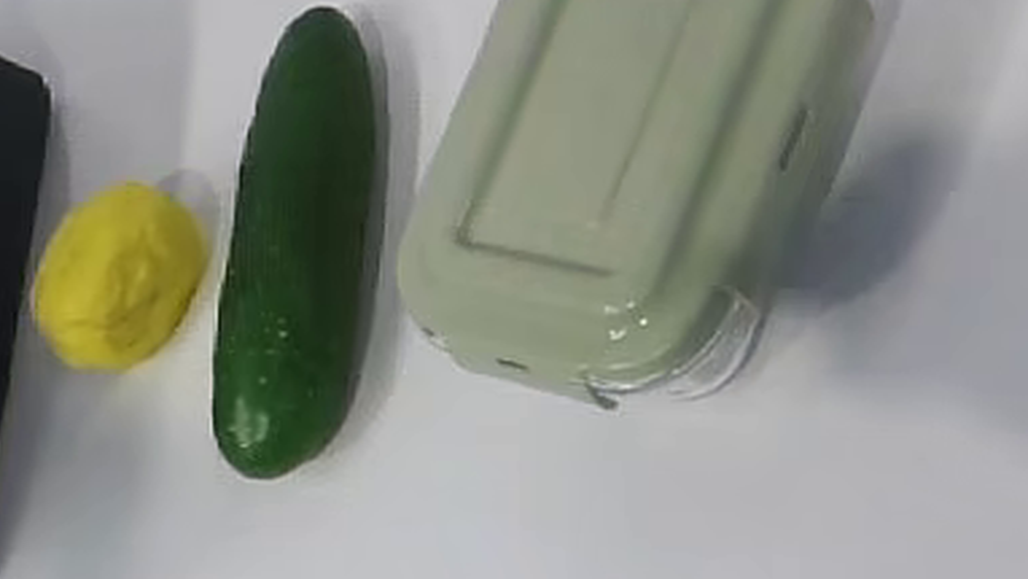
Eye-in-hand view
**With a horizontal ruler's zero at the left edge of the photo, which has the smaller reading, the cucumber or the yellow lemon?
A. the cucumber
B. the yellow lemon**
B. the yellow lemon

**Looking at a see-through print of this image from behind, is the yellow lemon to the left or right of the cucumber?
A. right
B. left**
A. right

